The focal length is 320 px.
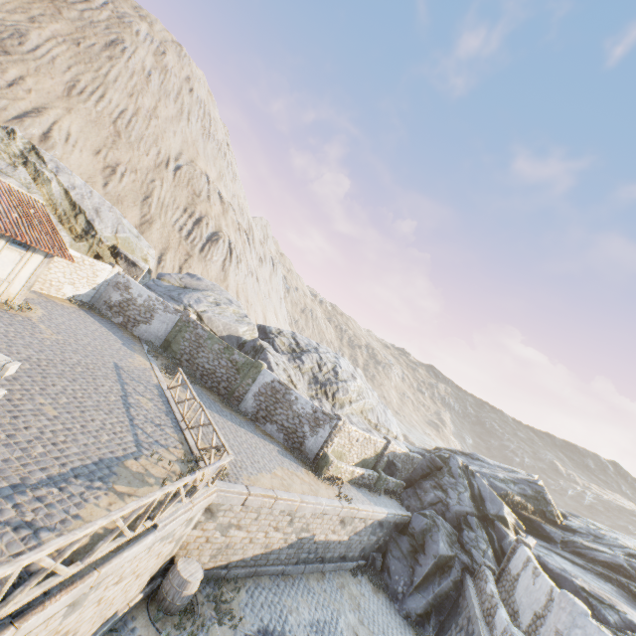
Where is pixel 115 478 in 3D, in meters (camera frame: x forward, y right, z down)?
(8.38, -5.33, 4.23)

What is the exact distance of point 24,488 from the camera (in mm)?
6602

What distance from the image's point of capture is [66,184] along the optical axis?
870 inches

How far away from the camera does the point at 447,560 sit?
17.7 m

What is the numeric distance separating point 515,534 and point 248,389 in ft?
62.4

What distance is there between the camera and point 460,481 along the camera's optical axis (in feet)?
71.2

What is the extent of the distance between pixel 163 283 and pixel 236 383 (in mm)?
11647

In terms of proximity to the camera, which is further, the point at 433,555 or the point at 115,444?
the point at 433,555

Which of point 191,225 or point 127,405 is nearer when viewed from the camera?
point 127,405

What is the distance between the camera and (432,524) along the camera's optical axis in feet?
62.3

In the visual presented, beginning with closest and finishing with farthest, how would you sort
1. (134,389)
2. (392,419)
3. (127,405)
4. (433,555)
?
(127,405), (134,389), (433,555), (392,419)

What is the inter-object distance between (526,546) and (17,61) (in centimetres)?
6684

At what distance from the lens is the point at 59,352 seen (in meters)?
12.9

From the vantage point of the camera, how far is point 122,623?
8555mm

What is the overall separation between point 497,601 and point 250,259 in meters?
61.5

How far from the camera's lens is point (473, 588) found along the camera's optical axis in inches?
620

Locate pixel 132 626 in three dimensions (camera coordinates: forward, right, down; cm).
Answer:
(862, -503, 837)

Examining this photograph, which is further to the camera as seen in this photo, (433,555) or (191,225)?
(191,225)

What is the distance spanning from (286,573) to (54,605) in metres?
11.4

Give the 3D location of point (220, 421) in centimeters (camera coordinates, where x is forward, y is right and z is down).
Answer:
(1620, -499, 529)

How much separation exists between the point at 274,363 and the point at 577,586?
21215 millimetres

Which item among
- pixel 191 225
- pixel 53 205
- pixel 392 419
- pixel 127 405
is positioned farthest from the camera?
pixel 191 225

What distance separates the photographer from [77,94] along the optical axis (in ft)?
141
